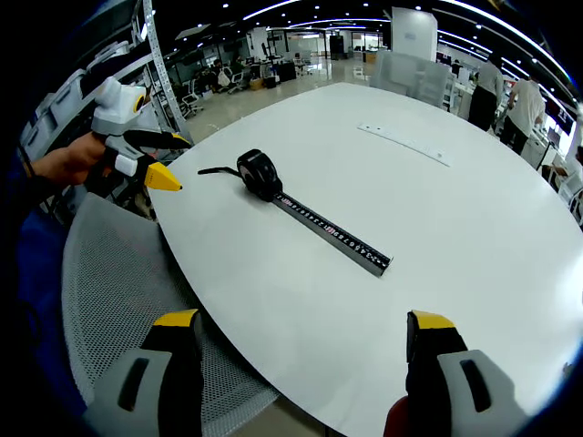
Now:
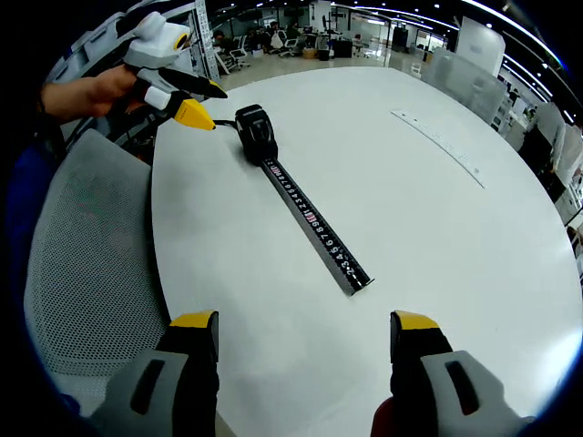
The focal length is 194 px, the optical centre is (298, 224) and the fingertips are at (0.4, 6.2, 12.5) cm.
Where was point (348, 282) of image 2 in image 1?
[376, 267]
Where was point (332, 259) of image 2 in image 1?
[359, 255]
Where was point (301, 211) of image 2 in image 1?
[321, 228]
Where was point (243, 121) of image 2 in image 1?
[249, 166]
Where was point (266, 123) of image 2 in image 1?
[270, 164]
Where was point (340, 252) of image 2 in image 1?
[362, 248]
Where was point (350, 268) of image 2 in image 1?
[373, 256]
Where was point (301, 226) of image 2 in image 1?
[326, 239]
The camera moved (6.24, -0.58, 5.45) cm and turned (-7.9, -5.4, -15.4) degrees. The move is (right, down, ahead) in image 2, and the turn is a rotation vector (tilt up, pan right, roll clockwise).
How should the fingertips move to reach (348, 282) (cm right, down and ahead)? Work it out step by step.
Match in image 1: (376, 267)
Lens distortion: too large to triangulate
Depth by eye ≈ 18.6 cm
Right of the camera ≈ 5.0 cm
Down from the camera ≈ 6.0 cm
From the fingertips = (right, down, depth) - fingertips = (5.0, 6.0, 18.6) - (0.4, 6.2, 12.5) = (4.6, -0.2, 6.1) cm
Between the fingers? no
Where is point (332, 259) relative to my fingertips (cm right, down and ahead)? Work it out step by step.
Match in image 1: (359, 255)
Lens distortion: small
Without the rotation = (359, 255) rotated by (7.9, 5.4, 15.4) degrees = (371, 247)
Disparity in x = 371 - 332 = 39 px
Pixels from centre = 371 - 298 = 73 px
Depth = (focal length · move right - pixels from centre · move ahead) / disparity = (194 · 6.24 - 73 · 5.45) / 39 = (1210.56 - 397.85) / 39 = 812.71 / 39 = 20.8 cm
Right of the camera = (x - centre x) · depth / focal length = (332 - 298) · 20.8 / 194 = 3.6 cm
Down from the camera = (y - centre y) · depth / focal length = (259 - 224) · 20.8 / 194 = 3.8 cm
From the fingertips = (right, down, depth) - fingertips = (3.6, 3.8, 20.8) - (0.4, 6.2, 12.5) = (3.2, -2.4, 8.3) cm
Between the fingers? no
